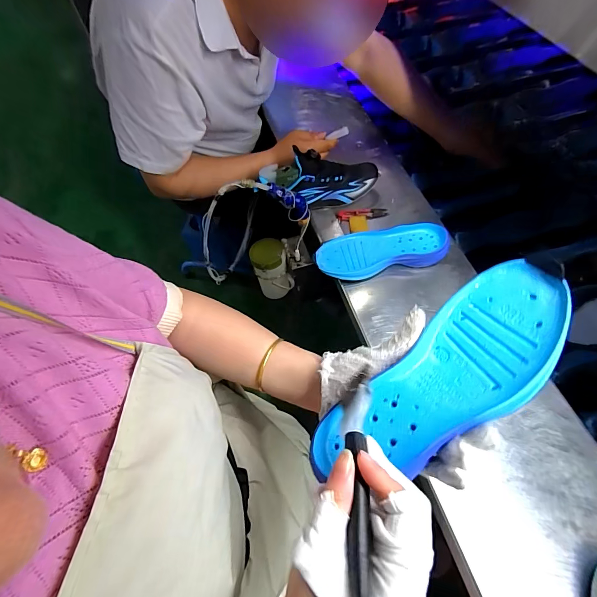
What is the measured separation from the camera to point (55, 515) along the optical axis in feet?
0.593

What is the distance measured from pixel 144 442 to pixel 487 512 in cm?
45.5

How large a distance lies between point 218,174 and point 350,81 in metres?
0.548

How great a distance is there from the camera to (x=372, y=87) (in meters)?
0.741

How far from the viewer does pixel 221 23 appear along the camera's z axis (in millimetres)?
546

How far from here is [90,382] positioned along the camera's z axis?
0.209 meters

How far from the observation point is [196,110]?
58.7cm

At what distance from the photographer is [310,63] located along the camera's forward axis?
0.733 meters

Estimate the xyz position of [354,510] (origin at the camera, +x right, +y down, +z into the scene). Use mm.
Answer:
(36, 134, 218)

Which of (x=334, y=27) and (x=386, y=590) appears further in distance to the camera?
(x=334, y=27)

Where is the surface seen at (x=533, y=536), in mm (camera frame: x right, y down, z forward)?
(294, 299, 431)

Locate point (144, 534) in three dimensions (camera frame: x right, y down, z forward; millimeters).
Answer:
(-86, 131, 191)

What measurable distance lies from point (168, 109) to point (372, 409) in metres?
0.564

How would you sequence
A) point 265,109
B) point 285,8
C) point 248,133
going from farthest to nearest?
point 265,109 → point 248,133 → point 285,8

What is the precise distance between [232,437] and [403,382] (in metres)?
0.208

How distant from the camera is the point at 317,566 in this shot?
0.199 m

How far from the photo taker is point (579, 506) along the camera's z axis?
44.4 centimetres

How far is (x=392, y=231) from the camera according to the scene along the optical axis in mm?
646

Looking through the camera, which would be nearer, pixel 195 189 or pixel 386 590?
pixel 386 590

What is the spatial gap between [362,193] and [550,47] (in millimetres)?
946

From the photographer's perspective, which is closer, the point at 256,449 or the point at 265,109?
the point at 256,449

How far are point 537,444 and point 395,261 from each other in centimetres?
34.5

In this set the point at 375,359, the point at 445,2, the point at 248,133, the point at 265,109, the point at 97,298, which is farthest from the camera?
the point at 445,2
